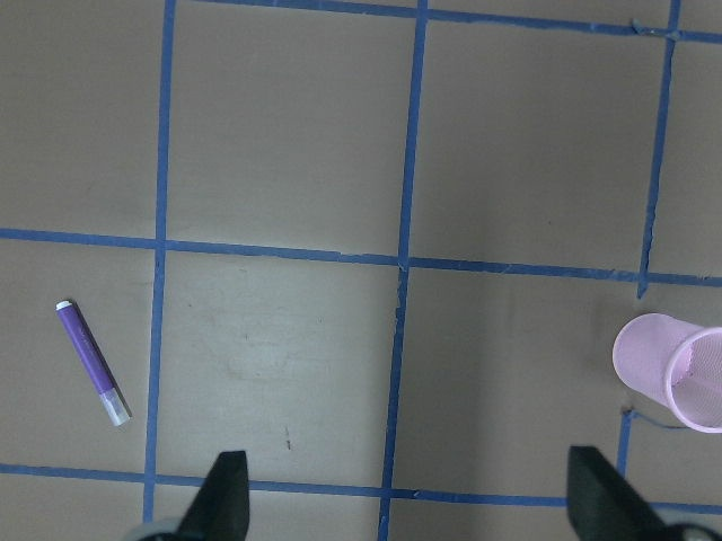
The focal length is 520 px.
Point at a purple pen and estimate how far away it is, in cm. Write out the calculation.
Position in the image: (69, 315)
Edges: (63, 301), (123, 422)
Span in the image = √((123 − 63)² + (422 − 301)²) = 135 px
True span ≈ 13.4 cm
Depth = focal length × true span ÷ span in the image = 520 × 13.4 ÷ 135 = 51.6 cm
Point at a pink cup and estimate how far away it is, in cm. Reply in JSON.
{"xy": [668, 357], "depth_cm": 43.4}
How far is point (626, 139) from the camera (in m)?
0.513
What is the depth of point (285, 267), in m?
0.518
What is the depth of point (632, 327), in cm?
51.5
